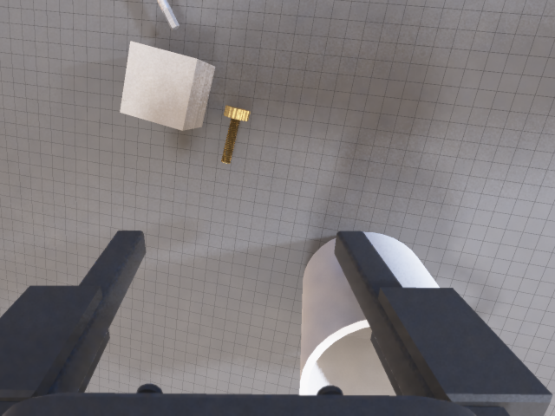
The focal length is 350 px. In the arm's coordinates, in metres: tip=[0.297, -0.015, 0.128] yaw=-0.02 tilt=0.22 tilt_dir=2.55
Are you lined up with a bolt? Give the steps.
Bolt: at (232, 129)
Where the gripper would land: (258, 204)
Gap right in the picture: about -0.014 m
Gap up in the picture: about 0.046 m
Picture right, in the arm's axes = (cos(yaw), sin(yaw)) = (cos(-0.02), sin(-0.02)) = (1.000, -0.020)
Picture up, in the arm's axes = (-sin(yaw), cos(yaw)) = (0.020, 1.000)
Move = gap right * picture right + gap up * picture up = -0.014 * (1.000, -0.020) + 0.046 * (0.020, 1.000) = (-0.013, 0.046) m
Goal = tip + move = (0.297, -0.015) + (-0.013, 0.046) = (0.284, 0.031) m
Distance to move = sqrt((-0.013)^2 + 0.046^2) = 0.048 m
Lined up (within 0.02 m)? 0.048 >= 0.02, so no
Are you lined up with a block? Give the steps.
Block: at (166, 87)
Where the gripper would land: (258, 204)
Gap right in the picture: about -0.043 m
Gap up in the picture: about 0.067 m
Picture right, in the arm's axes = (cos(yaw), sin(yaw)) = (cos(-0.02), sin(-0.02)) = (1.000, -0.020)
Picture up, in the arm's axes = (-sin(yaw), cos(yaw)) = (0.020, 1.000)
Move = gap right * picture right + gap up * picture up = -0.043 * (1.000, -0.020) + 0.067 * (0.020, 1.000) = (-0.042, 0.068) m
Goal = tip + move = (0.297, -0.015) + (-0.042, 0.068) = (0.255, 0.053) m
Distance to move = sqrt((-0.042)^2 + 0.068^2) = 0.080 m
Lined up (within 0.02 m)? 0.080 >= 0.02, so no
